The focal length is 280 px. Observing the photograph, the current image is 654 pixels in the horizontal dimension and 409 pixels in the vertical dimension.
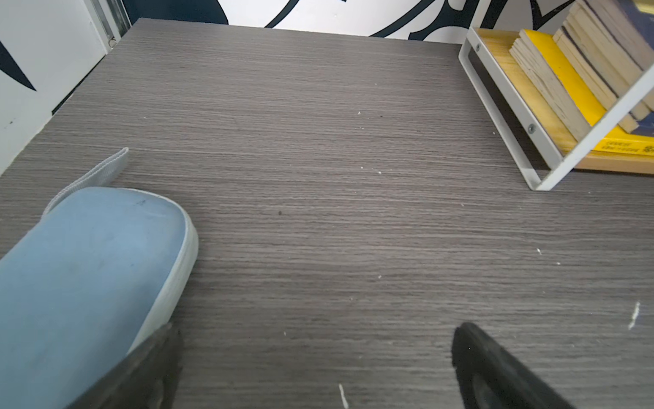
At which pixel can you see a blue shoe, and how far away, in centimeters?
[44, 287], 12.1 centimeters

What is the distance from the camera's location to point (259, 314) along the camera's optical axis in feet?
0.537

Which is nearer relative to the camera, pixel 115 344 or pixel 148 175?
pixel 115 344

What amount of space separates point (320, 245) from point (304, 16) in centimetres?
33.6

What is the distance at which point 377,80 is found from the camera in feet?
1.025

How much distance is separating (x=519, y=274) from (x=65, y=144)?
1.147 ft

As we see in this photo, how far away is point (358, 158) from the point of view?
24.2cm

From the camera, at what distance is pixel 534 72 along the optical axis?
26.5 cm

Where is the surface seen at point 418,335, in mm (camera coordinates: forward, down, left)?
(168, 68, -51)

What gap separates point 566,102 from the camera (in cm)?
23.2

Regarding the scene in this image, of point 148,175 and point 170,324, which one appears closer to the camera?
point 170,324

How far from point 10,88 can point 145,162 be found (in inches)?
7.54

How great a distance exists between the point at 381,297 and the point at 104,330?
13.8 cm

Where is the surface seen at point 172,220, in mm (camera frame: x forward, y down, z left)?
(150, 8, 83)

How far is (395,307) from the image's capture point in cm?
17.5

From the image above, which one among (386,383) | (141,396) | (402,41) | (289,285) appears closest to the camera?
(141,396)

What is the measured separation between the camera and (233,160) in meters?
0.226

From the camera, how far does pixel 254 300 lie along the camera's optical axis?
0.551 feet
